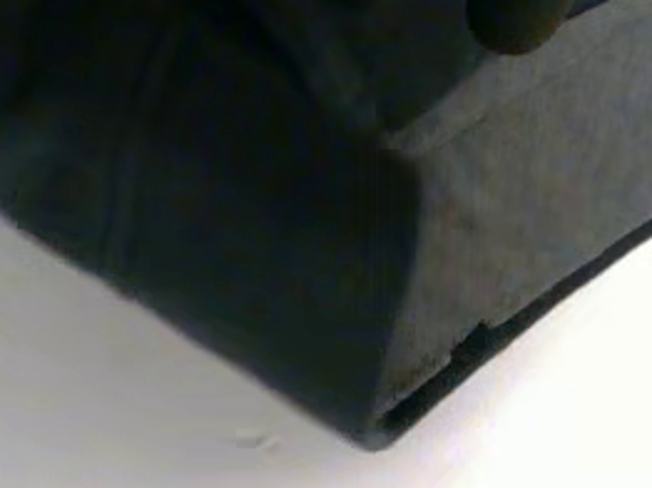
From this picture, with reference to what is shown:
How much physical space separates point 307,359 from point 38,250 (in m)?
0.048

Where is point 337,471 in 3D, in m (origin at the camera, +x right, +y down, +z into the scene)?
(0.001, 0.038, 0.177)

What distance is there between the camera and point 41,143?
15.6 cm

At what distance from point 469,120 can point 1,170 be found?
0.270 ft

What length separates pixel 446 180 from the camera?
0.580 ft

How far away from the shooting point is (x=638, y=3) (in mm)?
194

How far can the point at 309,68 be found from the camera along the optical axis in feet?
0.565

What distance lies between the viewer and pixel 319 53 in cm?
17.3

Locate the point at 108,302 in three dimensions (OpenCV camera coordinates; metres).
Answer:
(-0.036, 0.010, 0.161)

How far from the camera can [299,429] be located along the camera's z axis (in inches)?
6.83

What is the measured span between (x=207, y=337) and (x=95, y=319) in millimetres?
19

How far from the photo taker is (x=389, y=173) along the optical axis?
0.171 m

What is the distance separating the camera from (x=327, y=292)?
0.167m

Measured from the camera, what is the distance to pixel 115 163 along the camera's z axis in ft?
0.513

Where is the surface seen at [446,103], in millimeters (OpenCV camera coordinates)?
(21, -25, 178)
